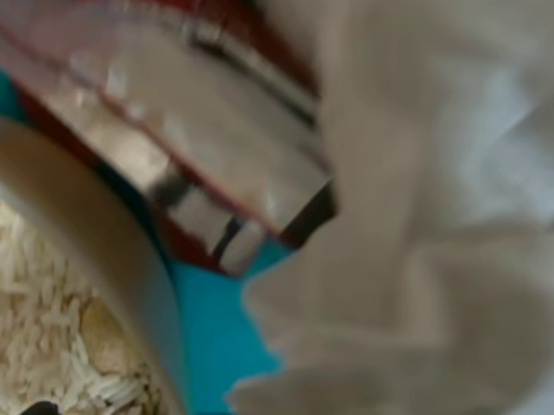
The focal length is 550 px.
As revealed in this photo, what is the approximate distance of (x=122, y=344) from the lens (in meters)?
0.102

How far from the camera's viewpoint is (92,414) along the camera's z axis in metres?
0.103

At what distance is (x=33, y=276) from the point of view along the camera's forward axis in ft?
0.332

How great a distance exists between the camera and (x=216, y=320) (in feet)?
0.371

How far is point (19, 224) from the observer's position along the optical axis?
101 millimetres

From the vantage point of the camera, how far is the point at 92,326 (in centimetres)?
10.2

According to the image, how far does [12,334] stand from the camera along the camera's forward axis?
10.0 cm
